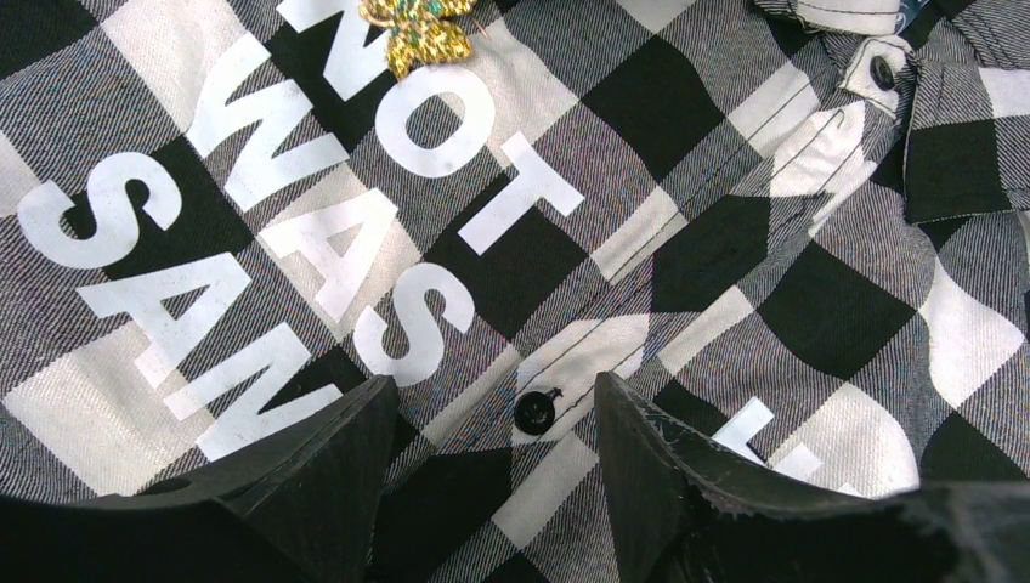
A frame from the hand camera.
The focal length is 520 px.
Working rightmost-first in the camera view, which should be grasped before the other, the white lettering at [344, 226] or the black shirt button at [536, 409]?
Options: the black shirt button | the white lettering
the black shirt button
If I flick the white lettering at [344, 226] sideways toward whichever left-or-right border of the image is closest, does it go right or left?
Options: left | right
left
